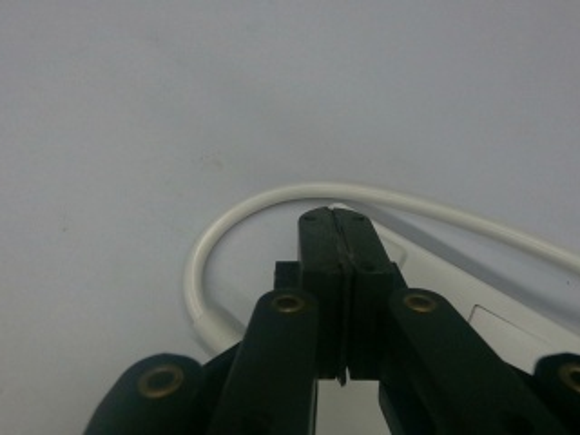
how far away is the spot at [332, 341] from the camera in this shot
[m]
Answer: around 0.081 m
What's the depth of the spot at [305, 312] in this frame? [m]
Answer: around 0.070 m
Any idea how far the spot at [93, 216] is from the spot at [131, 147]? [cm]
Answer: around 3.5 cm
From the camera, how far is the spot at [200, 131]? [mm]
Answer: around 182 mm
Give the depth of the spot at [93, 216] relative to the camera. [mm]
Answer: around 166 mm
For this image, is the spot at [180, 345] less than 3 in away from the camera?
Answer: no
